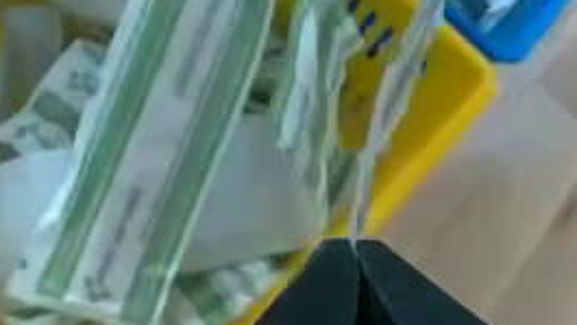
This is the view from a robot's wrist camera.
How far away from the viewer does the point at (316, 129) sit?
174 mm
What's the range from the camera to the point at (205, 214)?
158 mm
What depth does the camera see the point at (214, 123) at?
160 mm
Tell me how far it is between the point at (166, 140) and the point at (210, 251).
27 mm
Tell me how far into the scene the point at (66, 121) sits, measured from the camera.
167 mm
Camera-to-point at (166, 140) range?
158 mm
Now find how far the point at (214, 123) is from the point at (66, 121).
36 mm
